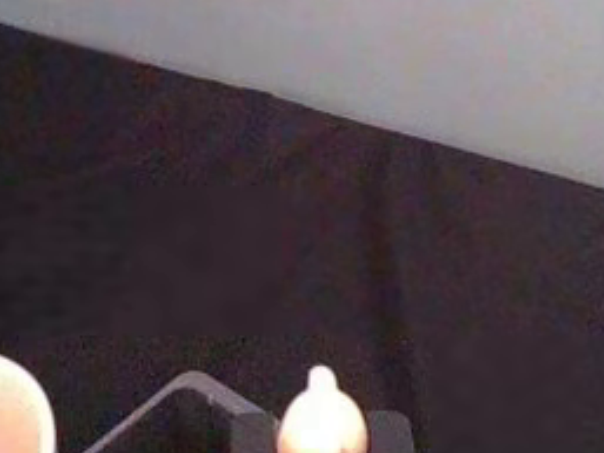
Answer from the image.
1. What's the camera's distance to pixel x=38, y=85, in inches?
Pixel x=38, y=85 sits about 27.6 in away.
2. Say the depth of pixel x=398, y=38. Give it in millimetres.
Estimated at 509 mm.
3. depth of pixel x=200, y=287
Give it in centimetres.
Looks like 45.4 cm.
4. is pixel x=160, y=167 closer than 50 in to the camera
yes
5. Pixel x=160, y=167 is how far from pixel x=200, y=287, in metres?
It's about 0.129 m.
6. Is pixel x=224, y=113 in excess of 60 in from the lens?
no
